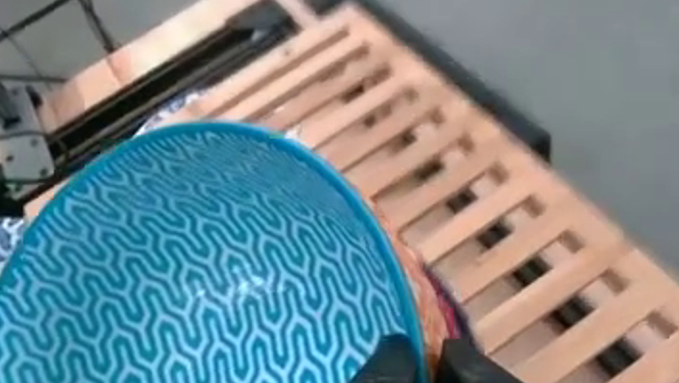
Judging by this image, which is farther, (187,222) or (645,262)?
(645,262)

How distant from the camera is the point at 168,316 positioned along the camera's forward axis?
0.17 m

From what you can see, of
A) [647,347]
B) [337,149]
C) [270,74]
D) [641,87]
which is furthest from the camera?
[641,87]

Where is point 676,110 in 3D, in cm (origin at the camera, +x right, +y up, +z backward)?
(86.1, 20.6, -157.9)

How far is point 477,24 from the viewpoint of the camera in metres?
2.02

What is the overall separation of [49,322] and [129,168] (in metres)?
0.05

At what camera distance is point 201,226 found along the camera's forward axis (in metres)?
0.17

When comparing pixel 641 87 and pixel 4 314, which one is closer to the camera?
pixel 4 314

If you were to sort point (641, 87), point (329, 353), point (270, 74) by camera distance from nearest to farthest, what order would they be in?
1. point (329, 353)
2. point (270, 74)
3. point (641, 87)

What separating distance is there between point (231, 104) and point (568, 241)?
9.36 inches

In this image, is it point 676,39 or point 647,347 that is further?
point 676,39

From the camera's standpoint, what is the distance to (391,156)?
35.9cm

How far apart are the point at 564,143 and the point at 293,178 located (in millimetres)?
1585

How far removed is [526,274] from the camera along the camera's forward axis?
29.2 centimetres

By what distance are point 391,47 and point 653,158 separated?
51.93 inches

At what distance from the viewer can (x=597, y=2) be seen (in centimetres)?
192.5

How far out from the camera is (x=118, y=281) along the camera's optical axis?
0.556 ft

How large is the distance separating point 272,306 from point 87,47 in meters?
2.58

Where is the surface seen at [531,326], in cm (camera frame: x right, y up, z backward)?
(8.5, -6.0, -26.8)

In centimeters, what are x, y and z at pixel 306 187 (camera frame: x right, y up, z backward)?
(-0.8, 0.1, -14.8)

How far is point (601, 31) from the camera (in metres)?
1.84

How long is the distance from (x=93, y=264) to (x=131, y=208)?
0.02m

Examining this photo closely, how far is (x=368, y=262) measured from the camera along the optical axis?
0.14 meters
